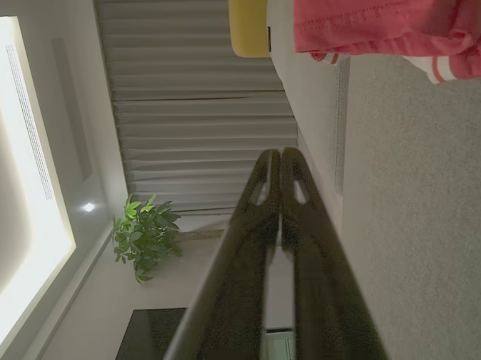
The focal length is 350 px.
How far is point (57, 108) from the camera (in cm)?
340.2
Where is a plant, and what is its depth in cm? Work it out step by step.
Pixel: (145, 230)
Opposite edges: (116, 242), (174, 238)
Span in the image = sqrt((174 - 116)^2 + (242 - 238)^2) = 58 px
True span ≈ 57.4 cm
Distance from the camera = focal length * true span / span in the image = 350 * 57.4 / 58 = 346.4 cm
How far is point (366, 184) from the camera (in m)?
0.33
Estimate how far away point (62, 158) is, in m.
3.49
